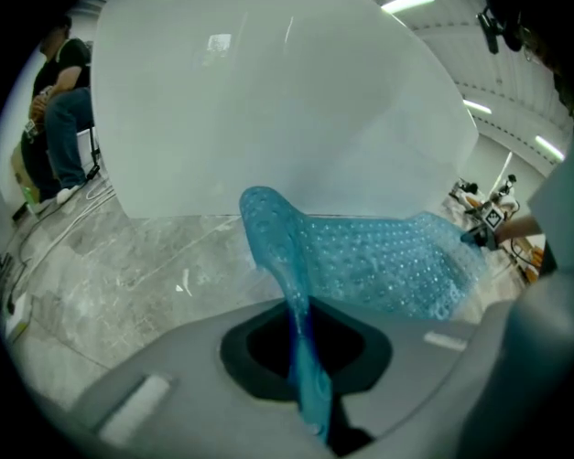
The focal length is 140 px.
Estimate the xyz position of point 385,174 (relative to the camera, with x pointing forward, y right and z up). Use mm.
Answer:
(352, 305, 174)

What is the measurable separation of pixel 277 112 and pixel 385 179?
37.3 centimetres

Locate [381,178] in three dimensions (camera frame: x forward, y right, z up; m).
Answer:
(0.361, 0.292, 0.160)

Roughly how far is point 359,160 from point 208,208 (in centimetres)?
41.0

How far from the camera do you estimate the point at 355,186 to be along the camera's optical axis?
36.8cm

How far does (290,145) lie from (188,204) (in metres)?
0.284

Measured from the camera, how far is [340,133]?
259 mm

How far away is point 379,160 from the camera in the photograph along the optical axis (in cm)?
31.8

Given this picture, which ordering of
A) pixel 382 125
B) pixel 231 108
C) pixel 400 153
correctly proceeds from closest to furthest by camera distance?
pixel 231 108 → pixel 382 125 → pixel 400 153

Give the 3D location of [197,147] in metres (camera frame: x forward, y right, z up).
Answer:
(0.231, -0.184, 0.165)

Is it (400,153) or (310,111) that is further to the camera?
(400,153)

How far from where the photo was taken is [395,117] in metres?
0.231

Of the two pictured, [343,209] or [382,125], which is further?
[343,209]

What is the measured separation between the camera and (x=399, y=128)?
252 millimetres

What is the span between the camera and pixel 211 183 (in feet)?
0.950

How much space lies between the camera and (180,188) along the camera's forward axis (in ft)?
0.912

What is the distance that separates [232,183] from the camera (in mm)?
301

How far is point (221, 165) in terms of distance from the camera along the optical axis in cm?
26.8

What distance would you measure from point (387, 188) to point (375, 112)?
10.09 inches

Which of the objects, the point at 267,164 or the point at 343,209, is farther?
the point at 343,209

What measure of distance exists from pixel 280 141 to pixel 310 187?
5.49 inches

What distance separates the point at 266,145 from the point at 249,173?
0.235 ft

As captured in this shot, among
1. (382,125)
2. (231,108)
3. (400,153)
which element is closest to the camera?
(231,108)
